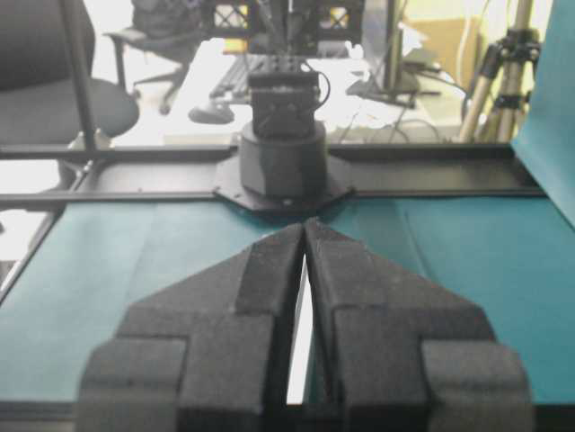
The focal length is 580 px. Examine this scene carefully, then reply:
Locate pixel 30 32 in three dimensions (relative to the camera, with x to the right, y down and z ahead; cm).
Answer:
(-57.2, -43.3, 131.9)

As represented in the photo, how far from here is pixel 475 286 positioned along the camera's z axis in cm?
55.7

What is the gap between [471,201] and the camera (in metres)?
0.71

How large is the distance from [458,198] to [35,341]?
0.50 metres

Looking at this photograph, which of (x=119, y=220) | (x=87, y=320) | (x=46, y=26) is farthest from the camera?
(x=46, y=26)

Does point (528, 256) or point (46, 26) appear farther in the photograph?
point (46, 26)

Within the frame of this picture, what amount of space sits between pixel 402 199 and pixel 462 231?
93mm

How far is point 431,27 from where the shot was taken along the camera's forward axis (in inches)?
83.09

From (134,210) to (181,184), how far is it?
0.08 meters

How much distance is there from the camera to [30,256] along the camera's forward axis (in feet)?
2.01

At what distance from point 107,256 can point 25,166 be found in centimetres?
32.3

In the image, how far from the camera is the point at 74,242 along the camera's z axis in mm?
625

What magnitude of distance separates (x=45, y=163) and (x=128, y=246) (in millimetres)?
303

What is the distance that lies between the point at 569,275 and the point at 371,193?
24.2 centimetres

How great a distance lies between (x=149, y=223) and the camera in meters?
0.66

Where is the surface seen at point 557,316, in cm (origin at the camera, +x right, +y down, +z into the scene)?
(24.4, 8.2, 52.1)

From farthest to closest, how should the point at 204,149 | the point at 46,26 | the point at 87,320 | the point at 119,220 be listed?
the point at 46,26
the point at 204,149
the point at 119,220
the point at 87,320

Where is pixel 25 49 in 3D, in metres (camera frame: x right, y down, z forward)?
(-0.587, -0.398, 1.324)

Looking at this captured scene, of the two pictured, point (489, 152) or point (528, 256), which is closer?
point (528, 256)

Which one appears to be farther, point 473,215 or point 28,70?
point 28,70

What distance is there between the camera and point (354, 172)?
771 millimetres

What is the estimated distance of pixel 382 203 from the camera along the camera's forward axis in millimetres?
697

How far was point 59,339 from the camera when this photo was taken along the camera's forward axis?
49.5 cm
